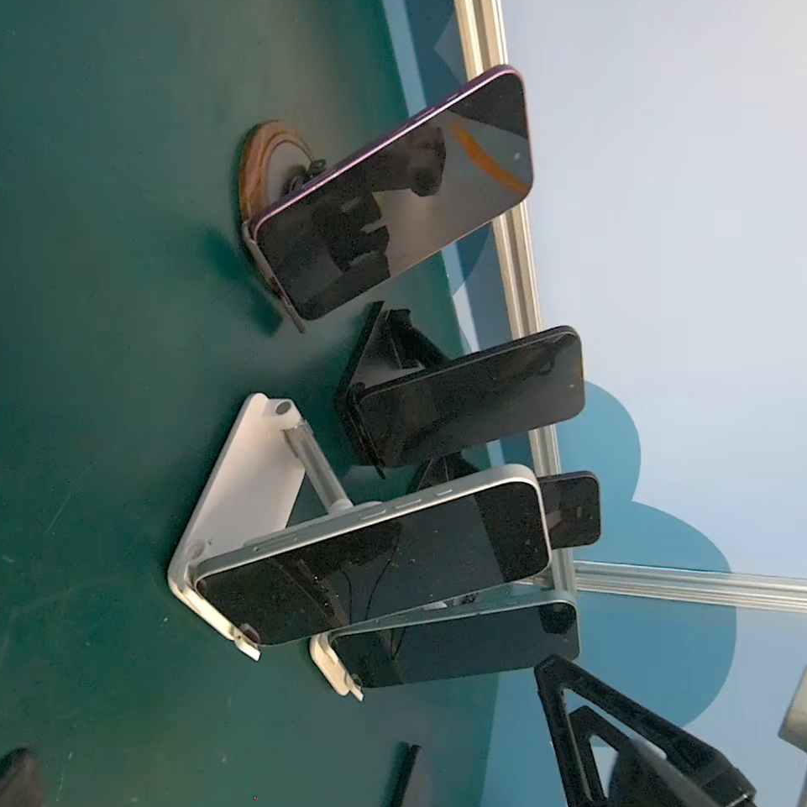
> Suppose the phone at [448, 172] stays put and the gripper edges right from the camera's view. Does the gap between them shrink?
yes
> If something struck the white stand at [268, 459] on its right as seen in the photo, would the white stand at [268, 459] move toward the edge or the middle of the frame?
the edge
> If the gripper needs to reach the phone, does it go left or right from the camera's viewpoint?
right
